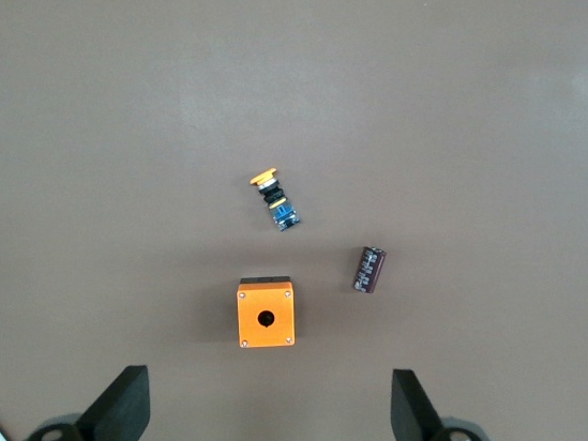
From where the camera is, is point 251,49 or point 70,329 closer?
point 251,49

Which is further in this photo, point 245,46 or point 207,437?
point 207,437

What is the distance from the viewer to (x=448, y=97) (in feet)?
1.868

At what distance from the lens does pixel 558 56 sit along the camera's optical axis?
0.570 metres

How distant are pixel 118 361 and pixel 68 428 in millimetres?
541

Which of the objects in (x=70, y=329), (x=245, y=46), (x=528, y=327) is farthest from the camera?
(x=528, y=327)

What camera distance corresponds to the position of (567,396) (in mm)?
647

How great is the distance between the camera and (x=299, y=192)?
22.69 inches

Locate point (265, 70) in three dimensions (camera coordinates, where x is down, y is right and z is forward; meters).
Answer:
(-0.198, -0.038, 0.551)

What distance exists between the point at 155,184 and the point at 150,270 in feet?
0.393

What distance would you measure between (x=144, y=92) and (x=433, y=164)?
40.3 centimetres

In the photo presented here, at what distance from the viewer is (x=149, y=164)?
0.559 m

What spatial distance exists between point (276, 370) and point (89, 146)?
16.12 inches

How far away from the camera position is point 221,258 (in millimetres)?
583

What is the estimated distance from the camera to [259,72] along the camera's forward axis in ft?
1.806

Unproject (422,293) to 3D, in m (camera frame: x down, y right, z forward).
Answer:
(0.109, 0.191, 0.608)

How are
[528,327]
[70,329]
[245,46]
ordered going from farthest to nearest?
[528,327] → [70,329] → [245,46]

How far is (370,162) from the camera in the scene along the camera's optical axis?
0.576 meters

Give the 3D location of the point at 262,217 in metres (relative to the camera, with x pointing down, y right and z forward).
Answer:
(-0.003, -0.043, 0.579)

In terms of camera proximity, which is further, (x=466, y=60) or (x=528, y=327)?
(x=528, y=327)

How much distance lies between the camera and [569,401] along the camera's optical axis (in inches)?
25.51

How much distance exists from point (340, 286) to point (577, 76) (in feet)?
1.471

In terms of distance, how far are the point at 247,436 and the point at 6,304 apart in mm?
394
